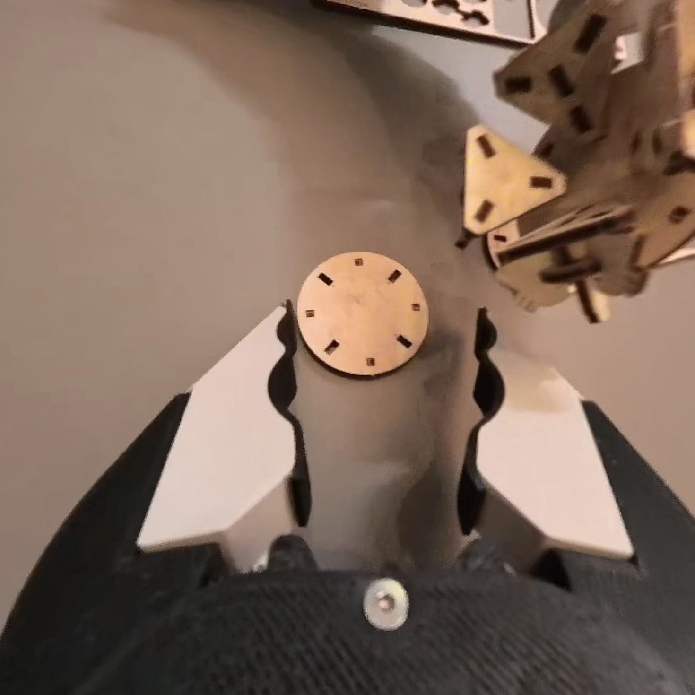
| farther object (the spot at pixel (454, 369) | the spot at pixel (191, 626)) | spot at pixel (454, 369) |
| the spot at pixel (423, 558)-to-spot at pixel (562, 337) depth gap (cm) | 2.6 |
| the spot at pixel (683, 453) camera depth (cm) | 14.9 |
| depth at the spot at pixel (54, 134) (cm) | 17.4 |
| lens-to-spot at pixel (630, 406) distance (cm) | 15.4 |
